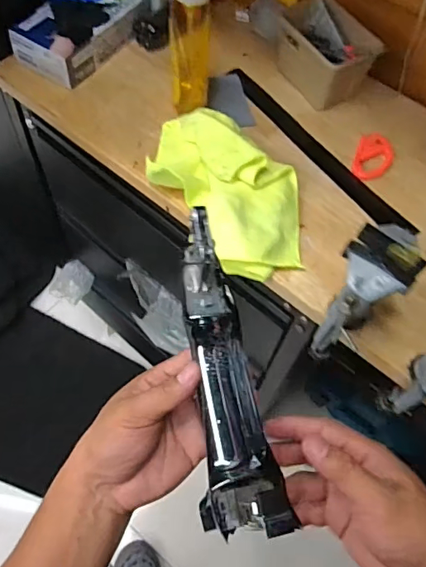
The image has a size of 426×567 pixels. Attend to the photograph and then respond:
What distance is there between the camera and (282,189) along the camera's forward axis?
698 millimetres

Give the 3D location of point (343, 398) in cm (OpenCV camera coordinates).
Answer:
(33.3, 29.5, 124.7)

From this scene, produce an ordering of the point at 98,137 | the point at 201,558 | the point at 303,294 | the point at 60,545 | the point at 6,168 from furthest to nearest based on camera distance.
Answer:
1. the point at 6,168
2. the point at 201,558
3. the point at 98,137
4. the point at 303,294
5. the point at 60,545

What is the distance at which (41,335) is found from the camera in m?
1.46

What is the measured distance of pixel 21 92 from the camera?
80.0 cm

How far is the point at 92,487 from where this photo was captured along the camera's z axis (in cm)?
33.9

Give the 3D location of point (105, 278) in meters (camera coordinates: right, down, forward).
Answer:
(-0.272, -0.014, 1.223)

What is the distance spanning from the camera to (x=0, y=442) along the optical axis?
1.39 meters

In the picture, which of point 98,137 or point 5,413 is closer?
point 98,137

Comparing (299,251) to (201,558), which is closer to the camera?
(299,251)

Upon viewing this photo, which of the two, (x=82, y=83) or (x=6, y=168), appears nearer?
(x=82, y=83)

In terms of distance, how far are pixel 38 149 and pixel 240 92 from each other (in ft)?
1.34

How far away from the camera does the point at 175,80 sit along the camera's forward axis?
2.425 ft

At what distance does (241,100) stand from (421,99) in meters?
0.33

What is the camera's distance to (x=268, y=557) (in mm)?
1168

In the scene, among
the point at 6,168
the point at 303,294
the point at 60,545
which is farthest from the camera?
the point at 6,168

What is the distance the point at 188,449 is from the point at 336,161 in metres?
0.56

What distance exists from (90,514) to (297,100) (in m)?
0.72

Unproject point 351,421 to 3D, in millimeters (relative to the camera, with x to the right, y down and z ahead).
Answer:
(354, 356, 1253)

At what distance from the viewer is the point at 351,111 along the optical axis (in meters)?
0.83

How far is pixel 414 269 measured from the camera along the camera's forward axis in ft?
1.67

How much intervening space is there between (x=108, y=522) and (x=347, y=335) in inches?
14.48

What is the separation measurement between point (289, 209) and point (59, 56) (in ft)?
1.44
